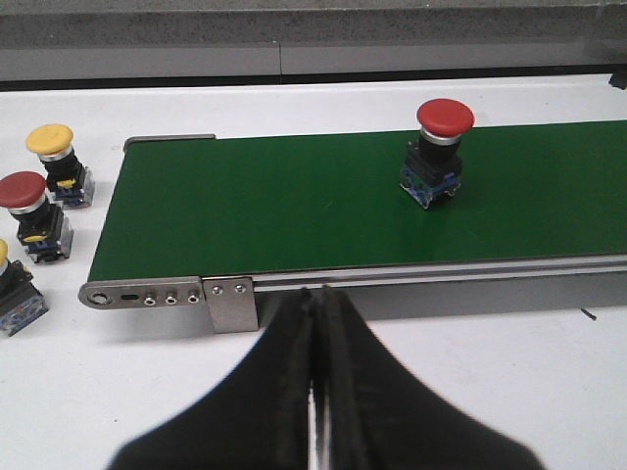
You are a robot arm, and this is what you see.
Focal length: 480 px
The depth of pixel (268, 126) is 547 millimetres.
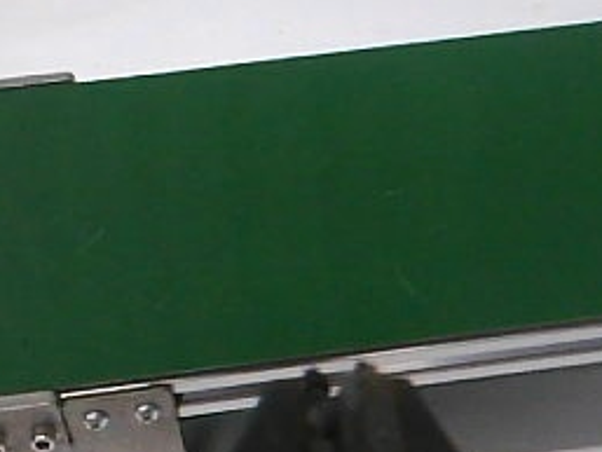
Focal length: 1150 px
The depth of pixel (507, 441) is 410 millimetres.
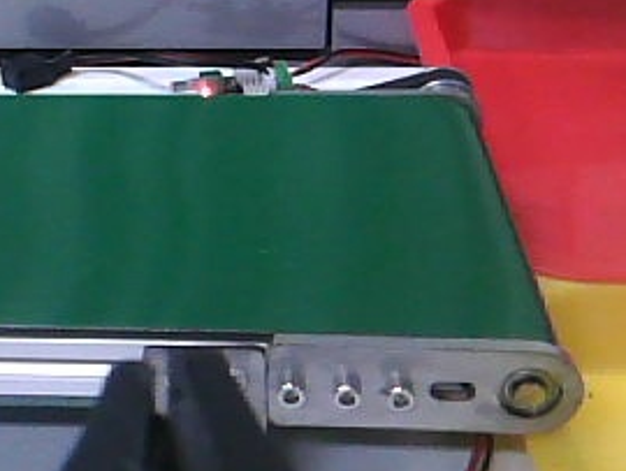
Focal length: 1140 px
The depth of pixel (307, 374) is 310 millimetres.
